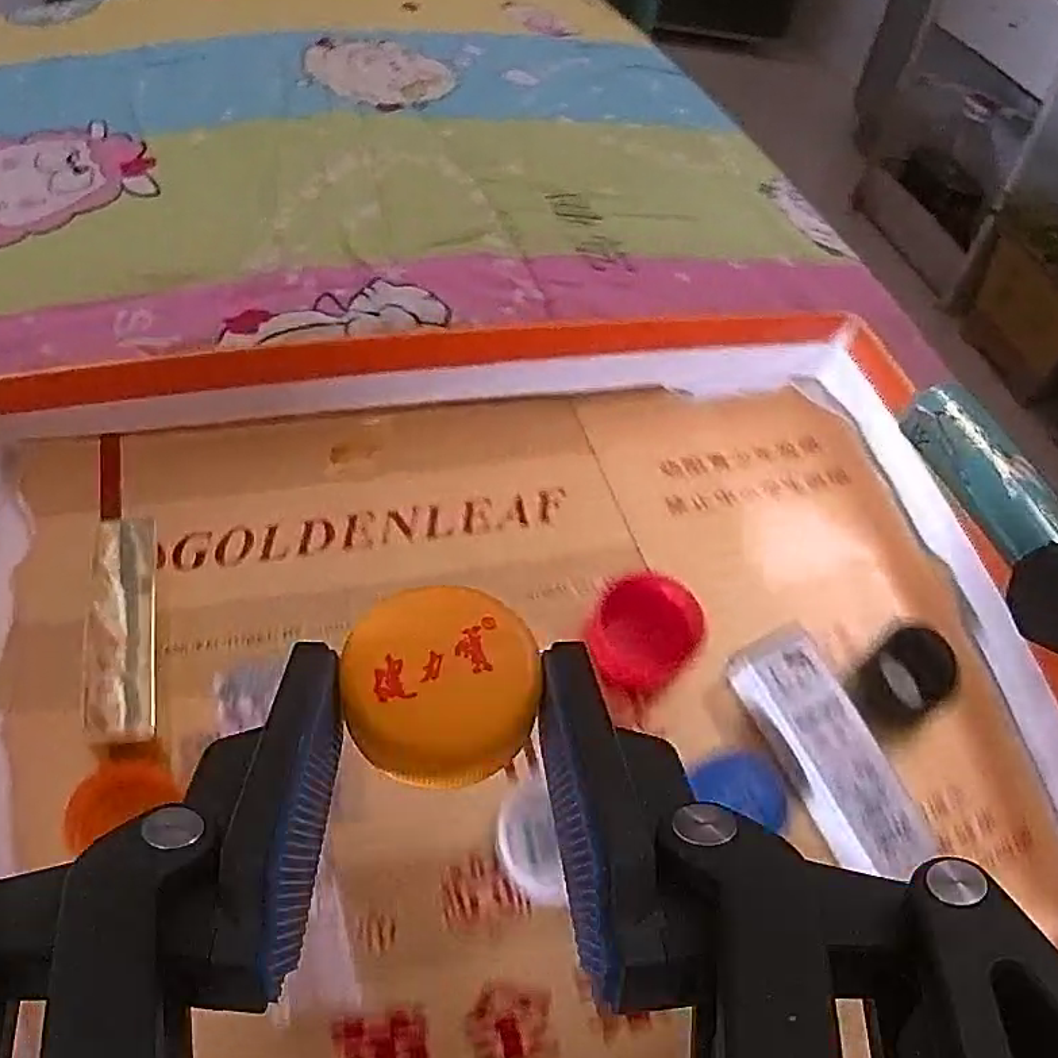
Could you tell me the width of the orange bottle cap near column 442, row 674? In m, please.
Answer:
0.028 m
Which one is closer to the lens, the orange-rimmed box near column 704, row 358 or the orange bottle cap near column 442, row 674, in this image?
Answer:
the orange bottle cap
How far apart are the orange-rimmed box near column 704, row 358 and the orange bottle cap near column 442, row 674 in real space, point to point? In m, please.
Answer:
0.197 m
